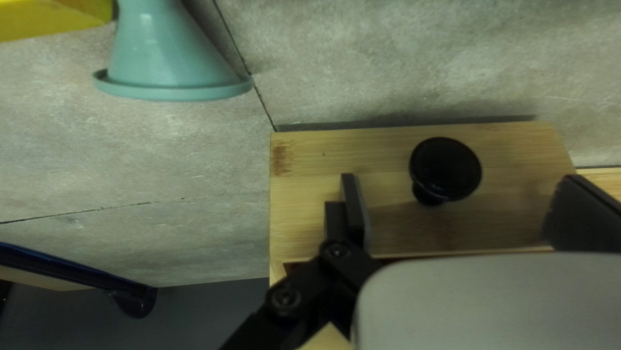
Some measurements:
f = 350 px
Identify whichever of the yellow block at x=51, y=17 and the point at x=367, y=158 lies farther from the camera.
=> Looks like the point at x=367, y=158.
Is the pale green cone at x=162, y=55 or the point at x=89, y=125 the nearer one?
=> The pale green cone at x=162, y=55, it seems.
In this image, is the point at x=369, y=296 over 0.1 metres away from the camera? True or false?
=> false
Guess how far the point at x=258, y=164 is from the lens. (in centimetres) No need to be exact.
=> 23 centimetres or so.
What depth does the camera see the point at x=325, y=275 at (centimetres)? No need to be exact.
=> Around 10 centimetres.
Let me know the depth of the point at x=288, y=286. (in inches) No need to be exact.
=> That's 4 inches.
